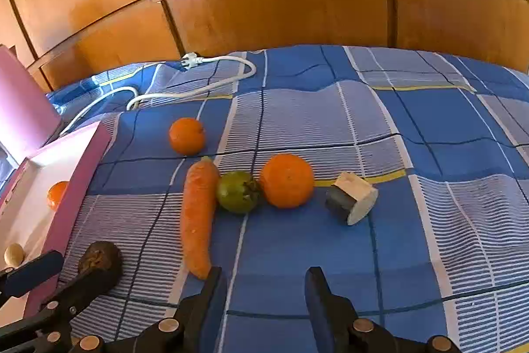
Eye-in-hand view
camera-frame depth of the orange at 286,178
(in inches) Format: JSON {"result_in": 7.3}
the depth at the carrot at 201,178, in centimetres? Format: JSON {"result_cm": 20.4}
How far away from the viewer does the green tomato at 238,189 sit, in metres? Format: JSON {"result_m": 0.189}
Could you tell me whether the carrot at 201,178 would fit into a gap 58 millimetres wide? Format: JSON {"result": true}
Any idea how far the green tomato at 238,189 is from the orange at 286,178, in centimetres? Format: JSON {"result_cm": 3.5}
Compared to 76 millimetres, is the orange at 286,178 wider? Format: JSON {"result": false}
